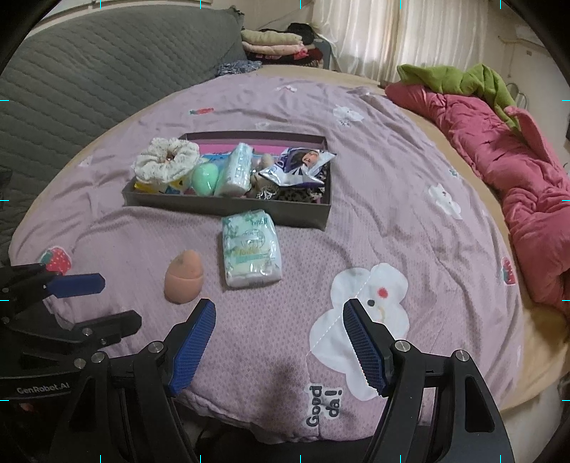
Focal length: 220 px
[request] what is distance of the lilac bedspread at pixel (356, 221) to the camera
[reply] Approximately 0.269 metres.
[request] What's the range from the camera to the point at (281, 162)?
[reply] Approximately 0.256 metres.
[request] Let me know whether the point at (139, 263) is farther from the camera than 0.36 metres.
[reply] No.
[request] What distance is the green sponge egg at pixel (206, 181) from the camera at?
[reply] Approximately 0.268 metres.
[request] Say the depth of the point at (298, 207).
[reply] Approximately 0.241 metres.
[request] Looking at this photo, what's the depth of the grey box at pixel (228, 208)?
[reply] Approximately 0.253 metres.
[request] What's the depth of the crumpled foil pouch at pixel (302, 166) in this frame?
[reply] Approximately 0.235 metres.
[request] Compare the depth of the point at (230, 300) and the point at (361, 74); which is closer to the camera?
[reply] The point at (230, 300).
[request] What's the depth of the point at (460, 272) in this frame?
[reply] Approximately 0.224 metres.
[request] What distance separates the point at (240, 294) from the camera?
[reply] Approximately 0.213 metres.
